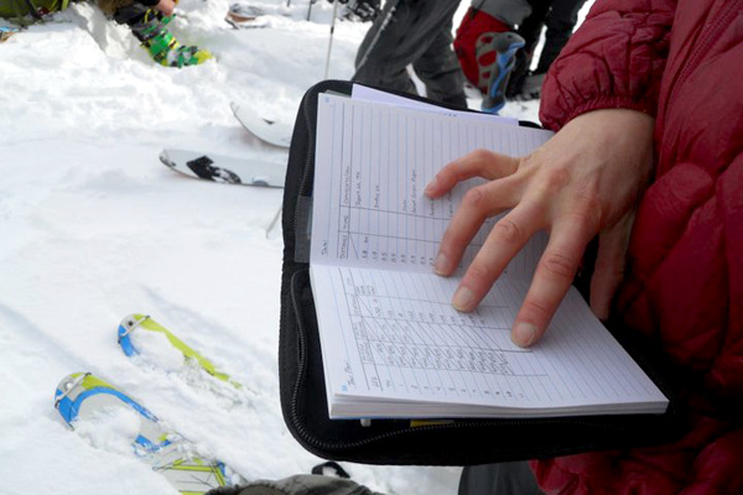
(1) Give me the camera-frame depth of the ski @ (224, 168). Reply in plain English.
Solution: Close to 2.07 m.
